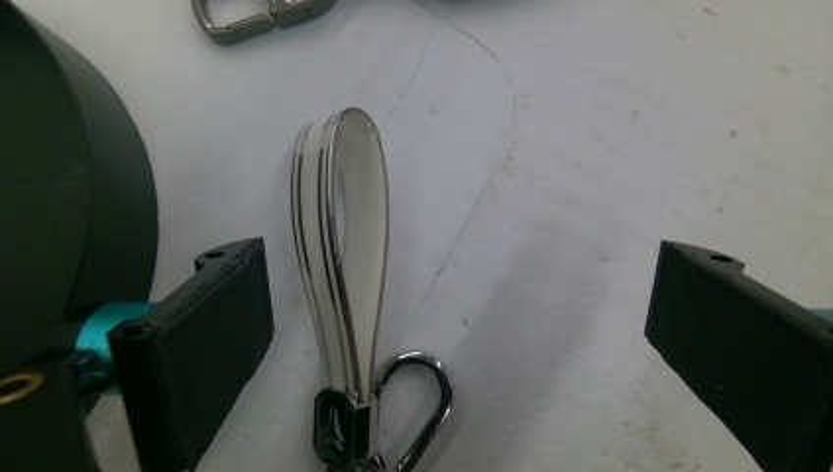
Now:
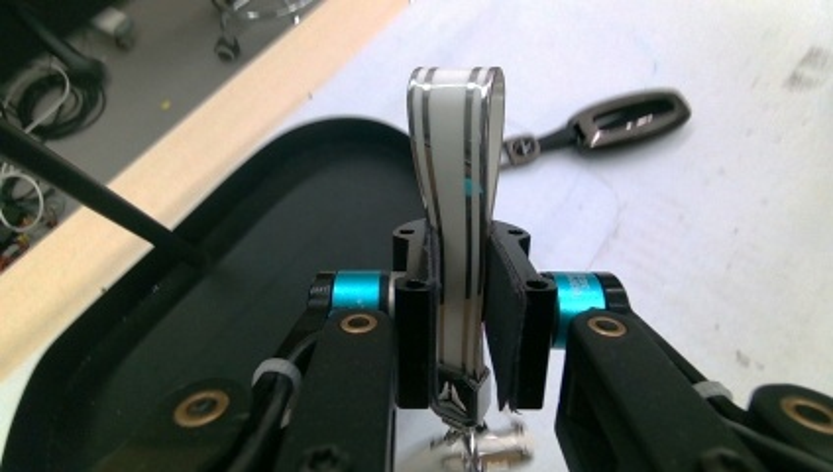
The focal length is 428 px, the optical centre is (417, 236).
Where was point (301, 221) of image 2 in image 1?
out of view
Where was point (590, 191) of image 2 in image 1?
[455, 71]
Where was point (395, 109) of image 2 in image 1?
out of view
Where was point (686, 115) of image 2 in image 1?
out of view
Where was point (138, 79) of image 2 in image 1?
out of view
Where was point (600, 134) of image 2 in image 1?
out of view
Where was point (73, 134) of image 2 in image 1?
out of view
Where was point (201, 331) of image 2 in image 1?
out of view
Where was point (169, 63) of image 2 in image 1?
out of view
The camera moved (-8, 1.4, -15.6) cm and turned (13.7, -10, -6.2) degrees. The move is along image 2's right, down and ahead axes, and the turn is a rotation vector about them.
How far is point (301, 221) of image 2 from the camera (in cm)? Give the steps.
Same point in image 1: out of view, so can't triangulate
Depth: about 29.3 cm
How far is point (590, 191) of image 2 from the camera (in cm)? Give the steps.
Same point in image 1: (455, 71)
Lens distortion: small
Without the rotation = (455, 71) rotated by (-13.7, 10, 6.2) degrees = (540, 186)
Disparity in x = 540 - 590 = -50 px
Pixels from centre = 540 - 417 = 123 px
Depth = (focal length * move right - pixels from centre * move ahead) / disparity = (428 * (-8) - 123 * (-15.6)) / (-50) = (-3424 - (-1918.8)) / (-50) = -1505.2 / (-50) = 30.1 cm
